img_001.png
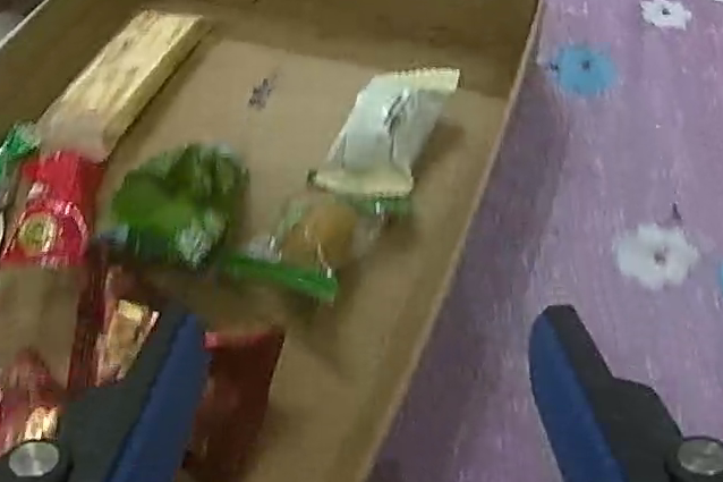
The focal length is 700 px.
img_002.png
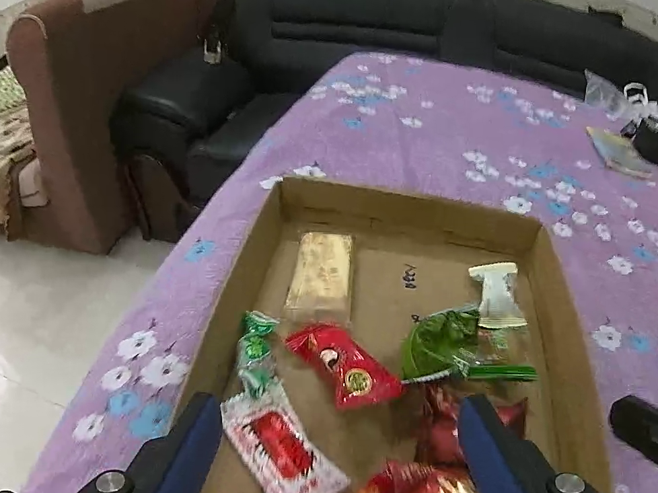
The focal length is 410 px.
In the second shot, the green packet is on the right.
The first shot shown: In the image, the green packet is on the left.
